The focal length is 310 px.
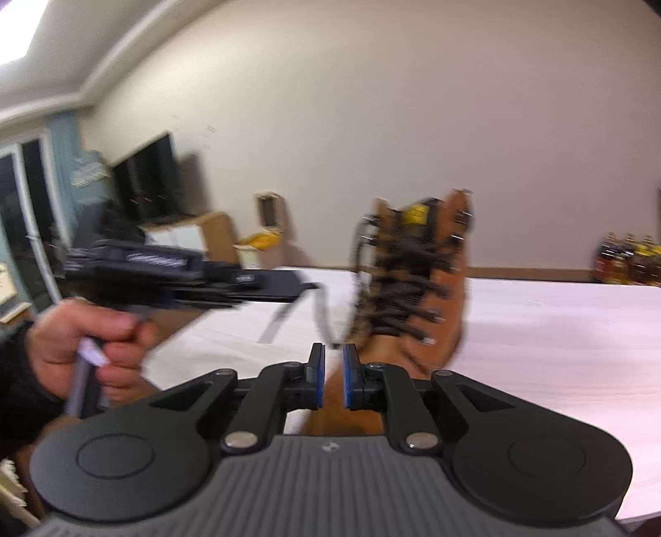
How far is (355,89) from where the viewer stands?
4.965 feet

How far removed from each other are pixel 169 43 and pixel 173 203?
1418mm

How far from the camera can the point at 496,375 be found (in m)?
0.263

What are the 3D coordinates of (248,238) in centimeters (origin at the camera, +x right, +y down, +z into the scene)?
(-60.5, -31.8, 216.8)

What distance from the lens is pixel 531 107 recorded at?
3.872 ft

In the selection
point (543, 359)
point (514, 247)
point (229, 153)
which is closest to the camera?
point (543, 359)

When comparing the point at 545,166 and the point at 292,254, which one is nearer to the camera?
the point at 545,166

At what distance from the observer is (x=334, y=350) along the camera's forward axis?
372 mm

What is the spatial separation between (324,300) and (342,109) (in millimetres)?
1530

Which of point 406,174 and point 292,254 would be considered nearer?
point 406,174

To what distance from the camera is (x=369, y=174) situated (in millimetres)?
1743

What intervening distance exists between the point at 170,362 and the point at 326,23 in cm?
191.3

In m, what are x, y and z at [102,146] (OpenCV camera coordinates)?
(-2.646, -1.567, 2.539)

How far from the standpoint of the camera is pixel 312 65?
151.0cm

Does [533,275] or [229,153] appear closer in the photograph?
[533,275]

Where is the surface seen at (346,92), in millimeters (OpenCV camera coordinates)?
(87, -1101, 1538)

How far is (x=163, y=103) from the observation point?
198.3 cm

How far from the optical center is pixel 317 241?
6.928ft

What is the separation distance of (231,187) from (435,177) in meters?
1.457

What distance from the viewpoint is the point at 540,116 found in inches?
46.35

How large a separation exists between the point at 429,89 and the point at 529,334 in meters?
1.562

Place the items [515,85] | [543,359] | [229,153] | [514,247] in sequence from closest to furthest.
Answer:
[543,359], [515,85], [514,247], [229,153]

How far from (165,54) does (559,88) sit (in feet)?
9.262
